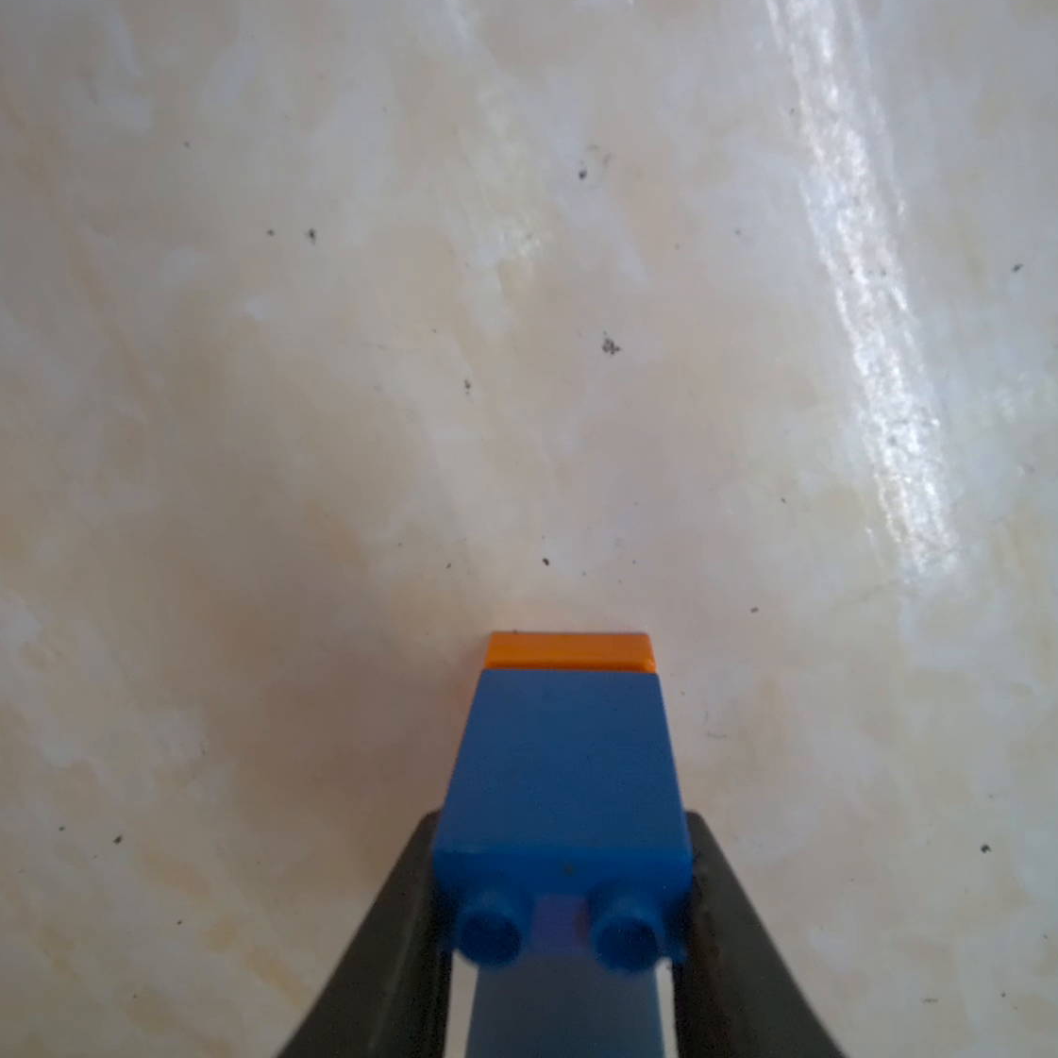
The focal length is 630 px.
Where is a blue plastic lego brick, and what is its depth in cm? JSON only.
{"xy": [562, 843], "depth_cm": 7.5}
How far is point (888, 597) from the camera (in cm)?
12.1
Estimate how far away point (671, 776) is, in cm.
8.7
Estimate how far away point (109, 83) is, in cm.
10.4
